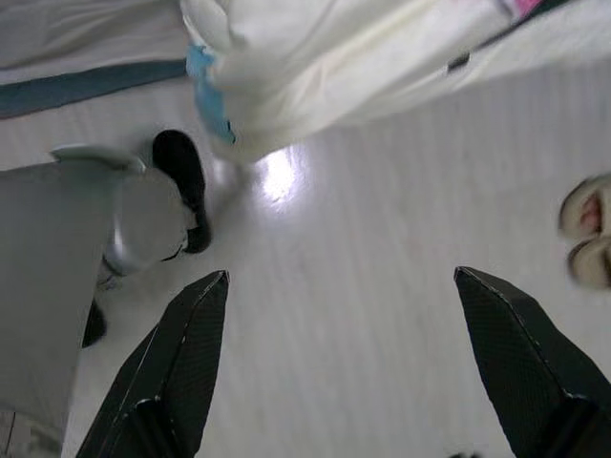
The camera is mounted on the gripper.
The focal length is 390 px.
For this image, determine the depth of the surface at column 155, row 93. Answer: Roughly 562 millimeters.
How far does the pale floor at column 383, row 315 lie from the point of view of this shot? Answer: Roughly 700 millimeters.
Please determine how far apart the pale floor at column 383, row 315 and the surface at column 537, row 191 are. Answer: Roughly 365 millimeters.
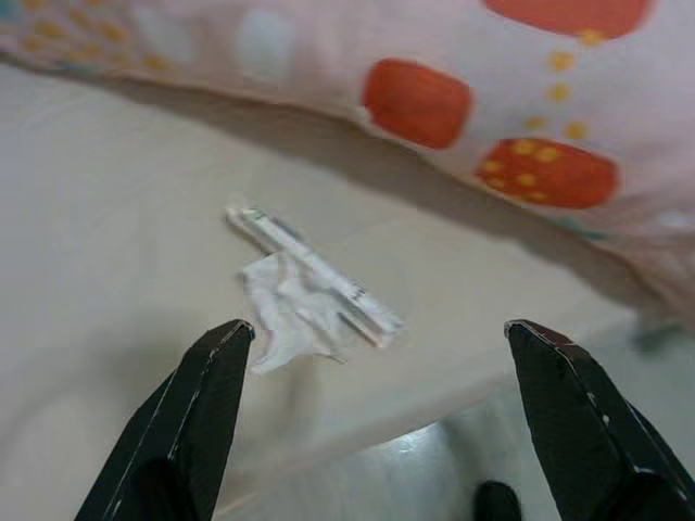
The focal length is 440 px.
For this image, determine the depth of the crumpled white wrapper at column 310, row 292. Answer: Roughly 322 millimeters.
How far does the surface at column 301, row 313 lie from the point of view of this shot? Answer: Roughly 319 millimeters.
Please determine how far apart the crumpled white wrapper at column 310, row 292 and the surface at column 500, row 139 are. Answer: Roughly 165 millimeters.
